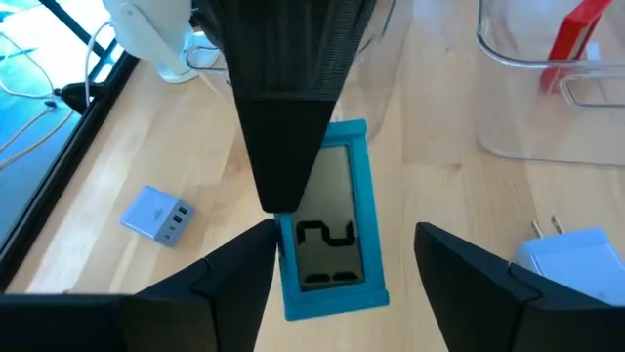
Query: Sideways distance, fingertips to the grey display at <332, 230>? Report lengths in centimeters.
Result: 0.4 to the left
